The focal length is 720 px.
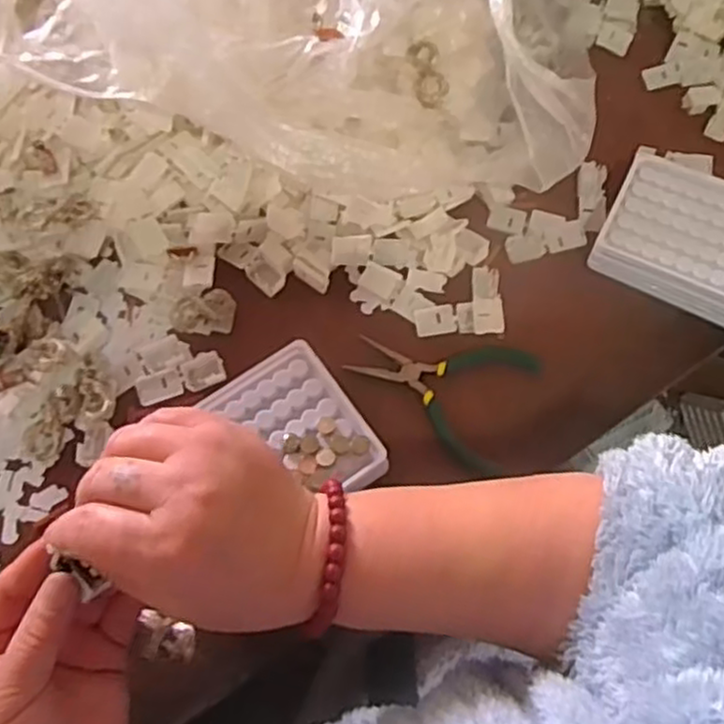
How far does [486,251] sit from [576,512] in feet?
0.748

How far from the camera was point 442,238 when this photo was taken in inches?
19.64

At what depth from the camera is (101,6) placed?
45.8 centimetres

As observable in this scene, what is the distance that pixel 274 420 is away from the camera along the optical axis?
44.9cm

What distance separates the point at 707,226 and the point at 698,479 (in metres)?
0.241

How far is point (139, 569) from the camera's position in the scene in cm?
28.0

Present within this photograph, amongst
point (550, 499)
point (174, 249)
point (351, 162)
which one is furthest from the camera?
point (174, 249)

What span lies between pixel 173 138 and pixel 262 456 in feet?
0.983

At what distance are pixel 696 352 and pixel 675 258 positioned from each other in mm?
70

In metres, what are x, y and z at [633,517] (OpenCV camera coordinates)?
(0.119, 0.068, 0.317)

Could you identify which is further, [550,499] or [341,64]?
[341,64]

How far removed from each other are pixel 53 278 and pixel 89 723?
0.279 m

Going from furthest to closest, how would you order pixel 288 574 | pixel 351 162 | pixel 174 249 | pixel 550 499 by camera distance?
pixel 174 249, pixel 351 162, pixel 550 499, pixel 288 574

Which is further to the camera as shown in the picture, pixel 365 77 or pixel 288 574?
pixel 365 77

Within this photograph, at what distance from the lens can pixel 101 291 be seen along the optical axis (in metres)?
0.505

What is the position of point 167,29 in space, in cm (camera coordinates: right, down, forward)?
(-12.1, -20.8, 43.9)

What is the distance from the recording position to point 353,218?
1.626 feet

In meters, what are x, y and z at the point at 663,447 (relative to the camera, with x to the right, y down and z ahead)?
(0.147, 0.041, 0.348)

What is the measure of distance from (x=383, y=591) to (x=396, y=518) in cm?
3.1

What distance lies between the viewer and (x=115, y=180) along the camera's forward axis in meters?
0.502

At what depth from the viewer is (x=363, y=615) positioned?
0.318 meters

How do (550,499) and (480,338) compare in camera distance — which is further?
(480,338)

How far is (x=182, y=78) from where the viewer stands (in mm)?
450
